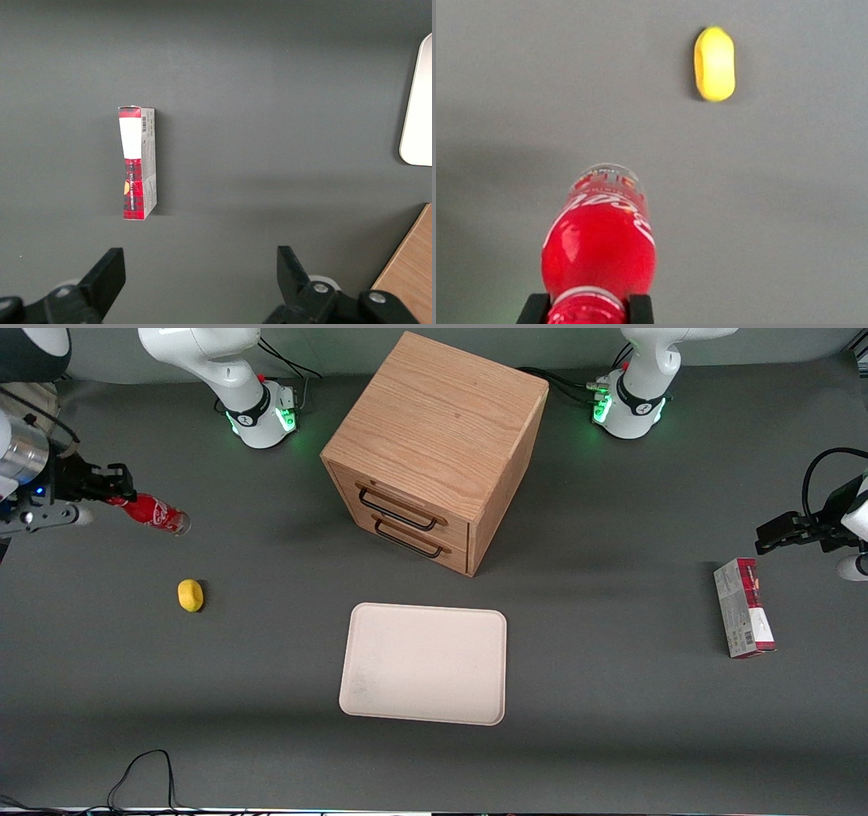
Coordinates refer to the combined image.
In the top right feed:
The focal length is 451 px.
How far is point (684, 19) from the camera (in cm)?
53.1
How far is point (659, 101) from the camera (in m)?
0.568
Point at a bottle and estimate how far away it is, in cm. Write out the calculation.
Location: (596, 249)
Edge pixels: (544, 284), (650, 284)
Size in pixels = 650 - 544 = 106 px
Actual size ≈ 4.3 cm
Distance from the camera = focal length · actual size / size in pixels = 451 · 4.3 / 106 = 18.3 cm
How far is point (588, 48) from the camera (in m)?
0.540
